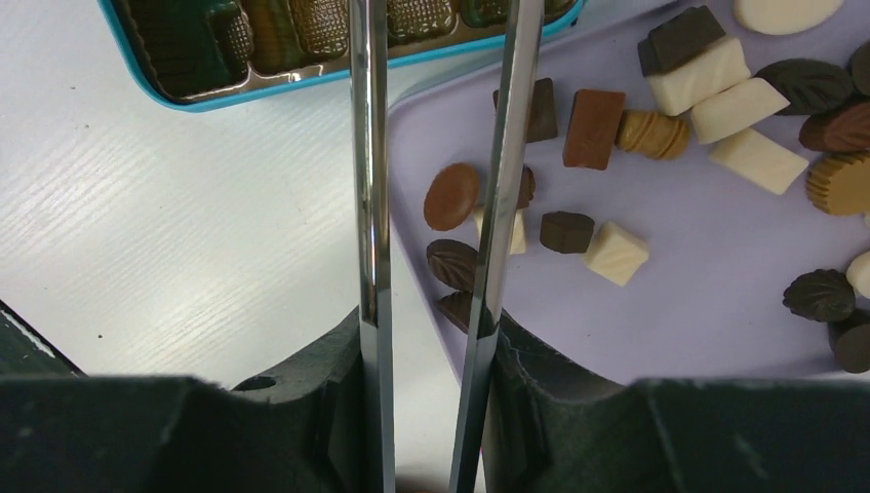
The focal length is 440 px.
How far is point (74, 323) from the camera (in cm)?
31.6
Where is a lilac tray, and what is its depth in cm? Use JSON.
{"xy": [696, 320], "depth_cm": 25.6}
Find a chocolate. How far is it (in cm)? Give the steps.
Position in the image: (814, 82)
Opposite edges: (804, 58), (806, 115)
Span in the image = sqrt((806 - 804)^2 + (115 - 58)^2) = 57 px
True span: about 2.4 cm
Depth = focal length * true span / span in the image = 440 * 2.4 / 57 = 18.5 cm
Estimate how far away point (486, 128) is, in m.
0.224
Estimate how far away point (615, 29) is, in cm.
20.0
